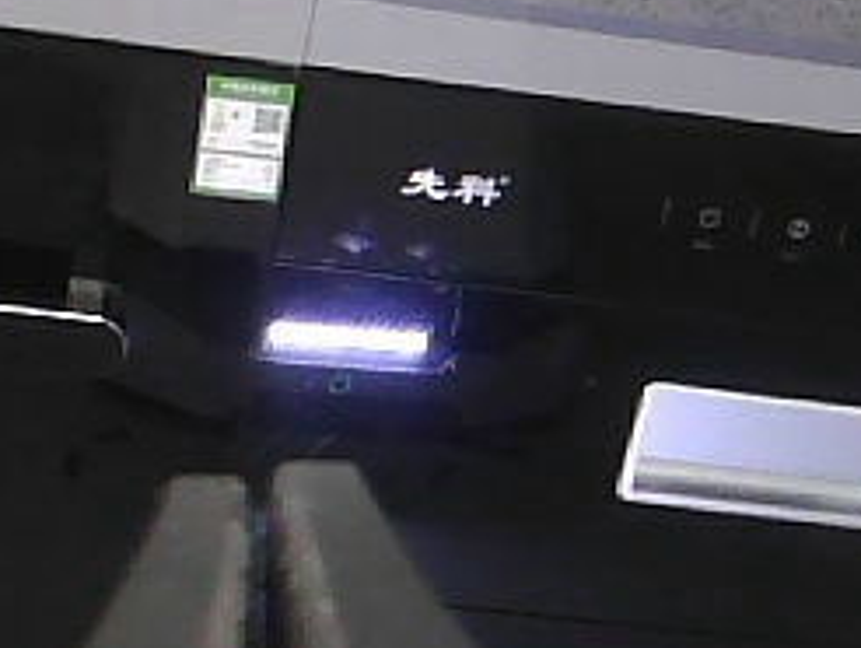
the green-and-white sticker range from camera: 872 millimeters
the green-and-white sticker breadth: 44 millimeters
